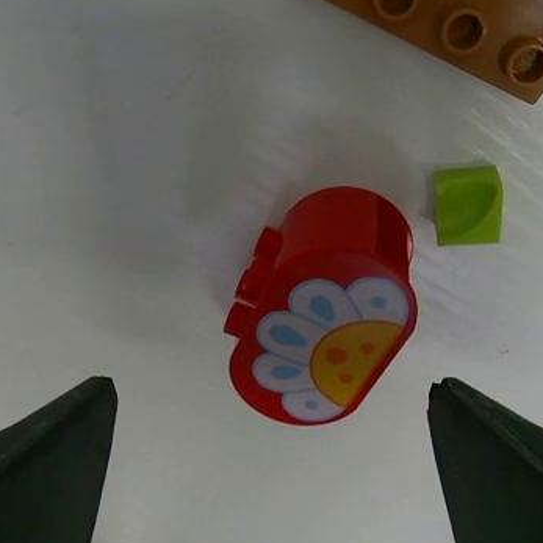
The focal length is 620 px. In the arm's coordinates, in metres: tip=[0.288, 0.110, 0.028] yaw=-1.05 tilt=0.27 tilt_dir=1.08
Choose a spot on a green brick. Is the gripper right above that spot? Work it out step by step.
Green brick: at (470, 191)
Spot straight below the gripper: (279, 345)
Offset right in the picture ≈ 0.045 m
Offset up in the picture ≈ 0.036 m
Picture right, in the arm's axes = (cos(yaw), sin(yaw)) = (cos(-1.05), sin(-1.05)) = (0.498, -0.867)
Picture up, in the arm's axes = (-sin(yaw), cos(yaw)) = (0.867, 0.498)
Move = offset right × picture right + offset up × picture up = 0.045 × (0.498, -0.867) + 0.036 × (0.867, 0.498) = (0.054, -0.021) m
Target = tip + move = (0.288, 0.110) + (0.054, -0.021) = (0.342, 0.089) m
Length of the move = √(0.054² + (-0.021)²) = 0.058 m
Lined up (within 0.02 m)? 0.058 ≥ 0.02, so no
